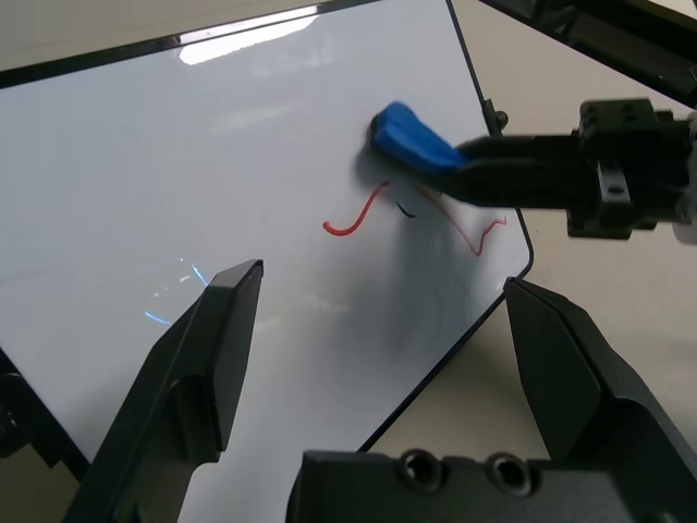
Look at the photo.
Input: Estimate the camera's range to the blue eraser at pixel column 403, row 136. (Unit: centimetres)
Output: 21.4
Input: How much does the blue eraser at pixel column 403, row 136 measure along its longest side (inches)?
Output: 1.8
